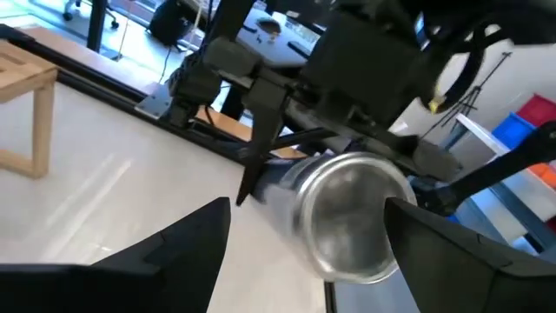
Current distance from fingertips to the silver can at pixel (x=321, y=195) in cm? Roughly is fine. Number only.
2
